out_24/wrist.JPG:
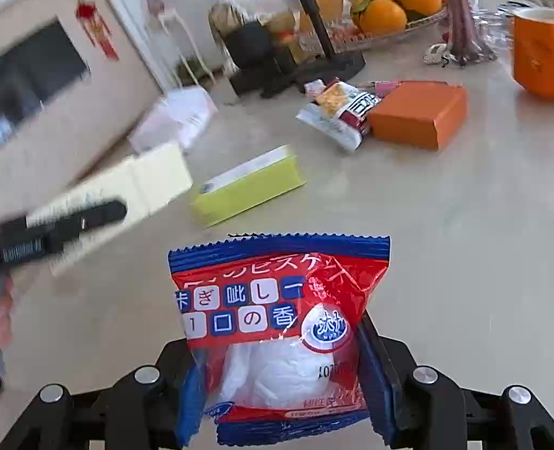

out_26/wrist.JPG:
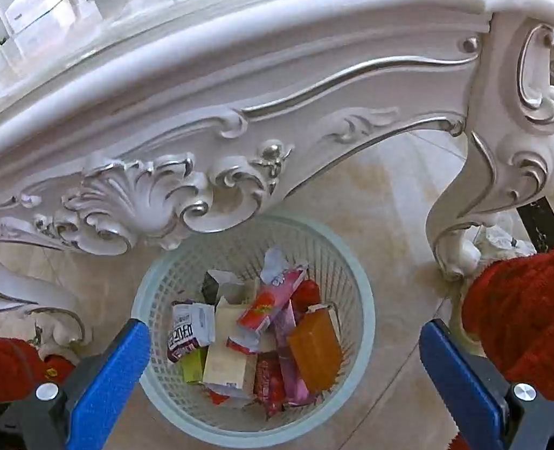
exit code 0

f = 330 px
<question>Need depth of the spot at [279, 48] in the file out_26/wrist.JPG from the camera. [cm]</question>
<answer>16.5 cm</answer>
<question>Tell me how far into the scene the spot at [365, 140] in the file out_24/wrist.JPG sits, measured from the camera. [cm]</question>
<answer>28.7 cm</answer>
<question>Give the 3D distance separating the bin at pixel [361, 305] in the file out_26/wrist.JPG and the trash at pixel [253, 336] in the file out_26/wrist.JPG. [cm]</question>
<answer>10.9 cm</answer>
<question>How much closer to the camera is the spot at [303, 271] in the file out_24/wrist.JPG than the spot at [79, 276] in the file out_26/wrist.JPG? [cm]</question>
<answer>55.7 cm</answer>
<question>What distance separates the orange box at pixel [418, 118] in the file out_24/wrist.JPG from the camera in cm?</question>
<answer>23.6 cm</answer>
